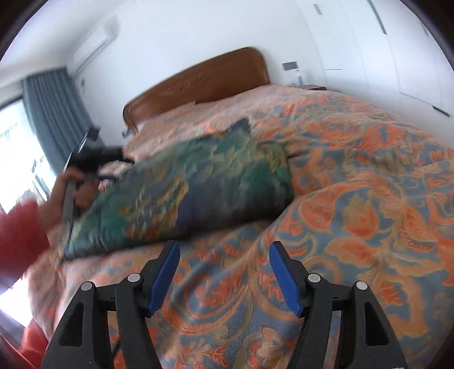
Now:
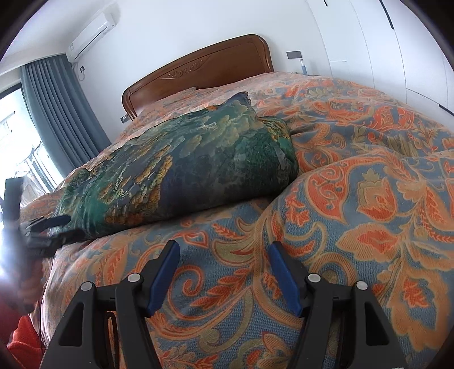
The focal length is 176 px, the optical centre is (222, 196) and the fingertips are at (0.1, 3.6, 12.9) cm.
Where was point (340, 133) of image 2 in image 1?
[332, 157]
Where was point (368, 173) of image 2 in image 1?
[353, 197]
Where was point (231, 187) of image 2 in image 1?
[237, 210]
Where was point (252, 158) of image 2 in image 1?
[254, 186]
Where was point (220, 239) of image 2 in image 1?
[227, 255]
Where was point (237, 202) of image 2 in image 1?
[241, 223]
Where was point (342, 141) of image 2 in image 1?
[333, 164]
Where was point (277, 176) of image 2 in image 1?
[274, 201]
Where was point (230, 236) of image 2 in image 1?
[235, 252]
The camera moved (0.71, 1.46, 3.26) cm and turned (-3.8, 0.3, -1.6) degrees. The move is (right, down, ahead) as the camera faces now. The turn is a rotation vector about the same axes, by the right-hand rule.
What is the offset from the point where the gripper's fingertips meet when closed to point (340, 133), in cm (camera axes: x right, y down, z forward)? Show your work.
Same point in image 1: (332, 157)
Lens distortion: too large to triangulate
Depth by eye ≈ 18.2 cm
Right of the camera ≈ 15.5 cm
Down from the camera ≈ -8.3 cm
From the fingertips = (right, down, depth) − fingertips = (15.5, -8.3, 18.2) − (0.1, 3.6, 12.9) = (15.4, -11.9, 5.3) cm
Between the fingers? no
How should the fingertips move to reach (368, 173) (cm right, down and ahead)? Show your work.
Same point in image 1: (353, 197)
Lens distortion: too large to triangulate
Depth by eye ≈ 12.0 cm
Right of the camera ≈ 13.4 cm
Down from the camera ≈ -2.2 cm
From the fingertips = (right, down, depth) − fingertips = (13.4, -2.2, 12.0) − (0.1, 3.6, 12.9) = (13.3, -5.8, -0.9) cm
Between the fingers? no
